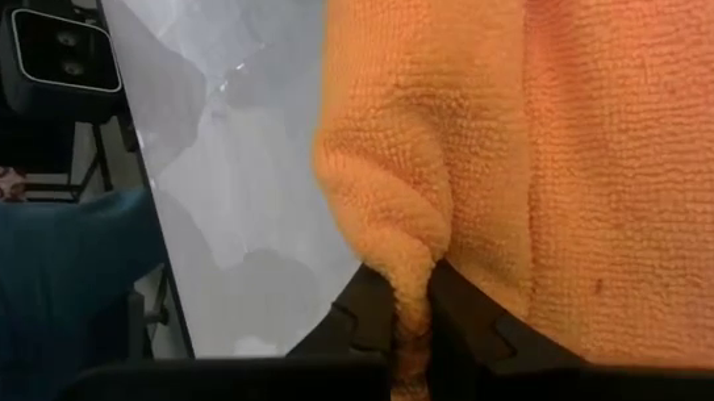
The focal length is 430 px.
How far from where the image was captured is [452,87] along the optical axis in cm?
9.6

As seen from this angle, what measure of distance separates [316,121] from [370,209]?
0.240 ft

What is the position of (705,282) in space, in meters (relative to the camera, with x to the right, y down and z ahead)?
(0.076, 0.018, 0.089)

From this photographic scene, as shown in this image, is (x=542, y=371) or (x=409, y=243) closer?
(x=542, y=371)

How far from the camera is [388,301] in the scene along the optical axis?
0.254ft

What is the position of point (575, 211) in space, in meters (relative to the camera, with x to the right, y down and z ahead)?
(0.053, 0.003, 0.102)

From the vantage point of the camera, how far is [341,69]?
3.99 inches

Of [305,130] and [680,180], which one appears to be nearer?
[680,180]

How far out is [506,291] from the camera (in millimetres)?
105

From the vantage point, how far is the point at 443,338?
77mm

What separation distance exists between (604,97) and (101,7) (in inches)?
10.71

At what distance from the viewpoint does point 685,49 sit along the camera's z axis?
3.53 inches

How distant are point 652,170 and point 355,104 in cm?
6.9

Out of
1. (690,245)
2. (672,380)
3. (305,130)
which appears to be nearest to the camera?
(672,380)

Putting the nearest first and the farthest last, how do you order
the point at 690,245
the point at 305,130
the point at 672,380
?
the point at 672,380, the point at 690,245, the point at 305,130

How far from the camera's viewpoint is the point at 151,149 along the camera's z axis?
0.221 metres

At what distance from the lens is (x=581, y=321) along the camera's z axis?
0.101 meters

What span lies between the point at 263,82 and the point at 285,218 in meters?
0.057

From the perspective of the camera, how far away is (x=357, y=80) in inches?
3.81

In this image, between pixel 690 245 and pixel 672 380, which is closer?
pixel 672 380

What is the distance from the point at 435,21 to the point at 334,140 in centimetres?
3.5

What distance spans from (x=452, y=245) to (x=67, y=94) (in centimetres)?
21.3

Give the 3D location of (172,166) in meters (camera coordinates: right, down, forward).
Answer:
(-0.090, -0.017, 0.210)
